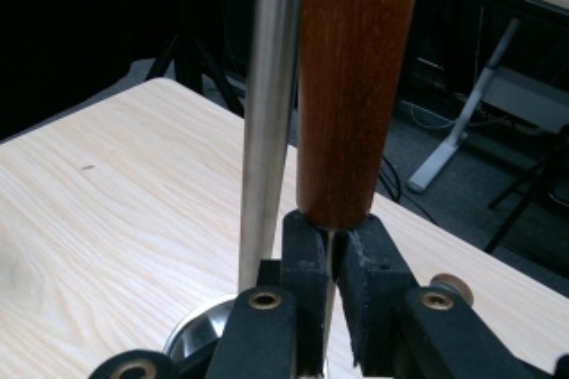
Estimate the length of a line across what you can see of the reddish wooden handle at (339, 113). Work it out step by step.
True size ≈ 1.9 cm
Endpoints: (300, 112), (389, 115)
Apparent size = √((389 - 300)² + (115 - 112)²) = 89 px
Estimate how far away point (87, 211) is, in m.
0.45
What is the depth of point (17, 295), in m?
0.37
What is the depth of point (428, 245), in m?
0.48
